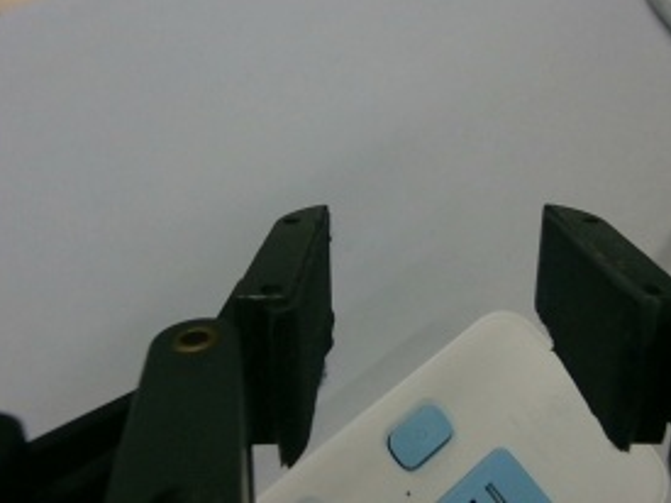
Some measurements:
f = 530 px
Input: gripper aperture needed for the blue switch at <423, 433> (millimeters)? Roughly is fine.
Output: 12
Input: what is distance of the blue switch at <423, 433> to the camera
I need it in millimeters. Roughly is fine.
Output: 153
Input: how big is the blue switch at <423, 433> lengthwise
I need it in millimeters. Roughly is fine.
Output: 19
